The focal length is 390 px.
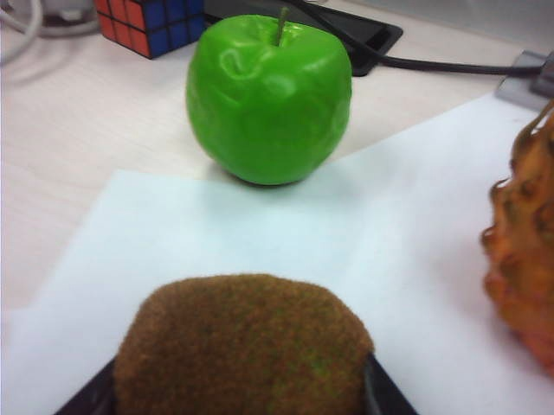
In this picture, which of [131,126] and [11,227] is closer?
[11,227]

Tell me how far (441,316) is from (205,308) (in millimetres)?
104

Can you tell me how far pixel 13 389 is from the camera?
0.128m

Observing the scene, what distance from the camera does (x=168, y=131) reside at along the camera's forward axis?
230 millimetres

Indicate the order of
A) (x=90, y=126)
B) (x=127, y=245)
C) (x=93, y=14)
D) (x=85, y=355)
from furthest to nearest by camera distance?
1. (x=93, y=14)
2. (x=90, y=126)
3. (x=127, y=245)
4. (x=85, y=355)

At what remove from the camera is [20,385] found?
0.129 meters

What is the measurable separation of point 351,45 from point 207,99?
7.38 inches

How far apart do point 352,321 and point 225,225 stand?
9.6cm

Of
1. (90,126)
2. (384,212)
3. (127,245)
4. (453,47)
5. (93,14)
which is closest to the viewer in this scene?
(127,245)

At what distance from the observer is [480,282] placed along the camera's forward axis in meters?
0.168

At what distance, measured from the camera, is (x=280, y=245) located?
0.176 m

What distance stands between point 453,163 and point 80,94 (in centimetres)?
23.1

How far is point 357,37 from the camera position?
33.0 centimetres

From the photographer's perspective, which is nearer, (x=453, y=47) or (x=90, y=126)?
(x=90, y=126)

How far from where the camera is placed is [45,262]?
0.535ft

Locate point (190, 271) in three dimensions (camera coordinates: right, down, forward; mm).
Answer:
(-38, 27, 163)

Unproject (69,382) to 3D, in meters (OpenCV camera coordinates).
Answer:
(-0.070, 0.059, 0.131)

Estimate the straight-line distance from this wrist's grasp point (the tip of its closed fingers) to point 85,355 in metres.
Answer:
0.074

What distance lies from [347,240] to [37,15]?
0.259m

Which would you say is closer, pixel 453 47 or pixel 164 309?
pixel 164 309

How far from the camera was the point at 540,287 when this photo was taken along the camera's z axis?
0.396 feet

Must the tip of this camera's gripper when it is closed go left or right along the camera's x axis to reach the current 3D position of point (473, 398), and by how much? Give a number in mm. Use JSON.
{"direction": "right", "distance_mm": 74}

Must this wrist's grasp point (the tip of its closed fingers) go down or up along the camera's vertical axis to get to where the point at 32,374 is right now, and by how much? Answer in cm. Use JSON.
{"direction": "down", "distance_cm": 1.9}

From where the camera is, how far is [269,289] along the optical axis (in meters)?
0.099

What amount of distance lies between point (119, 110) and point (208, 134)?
0.099 m

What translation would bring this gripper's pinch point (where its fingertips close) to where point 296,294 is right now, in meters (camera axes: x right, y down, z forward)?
(0.013, -0.015, 0.003)

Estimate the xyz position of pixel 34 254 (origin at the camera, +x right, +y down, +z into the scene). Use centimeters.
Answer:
(-10.4, 2.0, 16.5)
